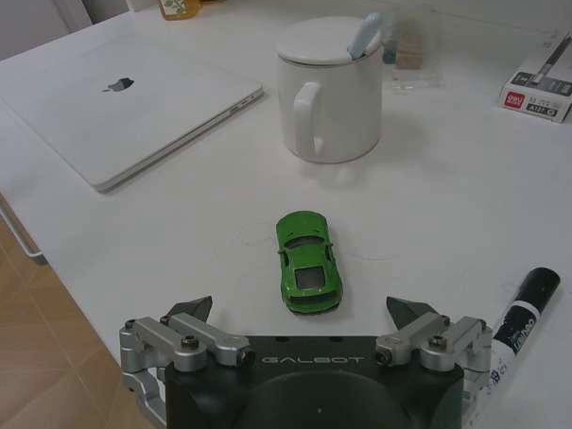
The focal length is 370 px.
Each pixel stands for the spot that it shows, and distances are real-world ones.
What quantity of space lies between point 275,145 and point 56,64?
0.413m

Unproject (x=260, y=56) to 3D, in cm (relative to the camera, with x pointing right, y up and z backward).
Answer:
(-3.4, 21.1, -49.3)

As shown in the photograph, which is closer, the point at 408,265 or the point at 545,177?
the point at 408,265

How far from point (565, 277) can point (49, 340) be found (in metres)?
1.213

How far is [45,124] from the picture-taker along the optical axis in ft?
1.343

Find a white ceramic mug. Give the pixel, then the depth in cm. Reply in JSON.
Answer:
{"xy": [329, 89], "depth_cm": 27.7}

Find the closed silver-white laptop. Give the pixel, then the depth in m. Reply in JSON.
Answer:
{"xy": [127, 107], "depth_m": 0.413}

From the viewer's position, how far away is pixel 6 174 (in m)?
0.371

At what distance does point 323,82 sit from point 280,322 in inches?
6.83

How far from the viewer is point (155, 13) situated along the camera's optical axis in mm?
649

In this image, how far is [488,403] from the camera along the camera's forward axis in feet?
0.615

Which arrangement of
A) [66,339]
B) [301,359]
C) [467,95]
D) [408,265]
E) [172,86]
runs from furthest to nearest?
[66,339] → [172,86] → [467,95] → [408,265] → [301,359]

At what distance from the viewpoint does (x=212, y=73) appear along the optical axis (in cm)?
44.5

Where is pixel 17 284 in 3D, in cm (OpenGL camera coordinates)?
(-87.5, -23.0, -118.4)

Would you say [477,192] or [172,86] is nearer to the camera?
[477,192]

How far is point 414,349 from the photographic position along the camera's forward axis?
132 mm

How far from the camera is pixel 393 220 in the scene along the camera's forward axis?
0.278 m

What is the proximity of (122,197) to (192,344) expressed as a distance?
0.792 feet

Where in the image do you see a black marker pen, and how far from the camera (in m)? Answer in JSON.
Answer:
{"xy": [520, 314], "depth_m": 0.205}

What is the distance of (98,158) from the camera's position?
35.5 centimetres
